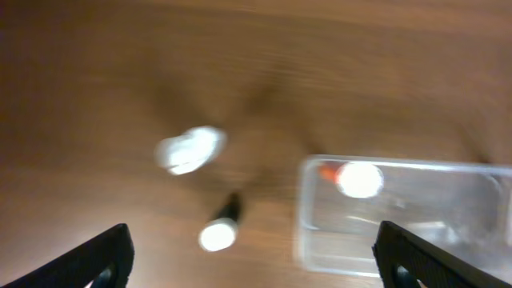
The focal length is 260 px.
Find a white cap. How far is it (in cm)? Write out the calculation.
Position in the image: (218, 235)
Endpoints: (213, 221), (223, 248)
Size in pixels = √((223 − 213)² + (248 − 221)²) = 29 px
Actual size ≈ 3.1 cm
Distance from the camera = focal length × actual size / size in pixels = 260 × 3.1 / 29 = 27.8 cm
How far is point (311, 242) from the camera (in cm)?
38.9
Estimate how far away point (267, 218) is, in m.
0.39
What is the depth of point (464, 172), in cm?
37.9
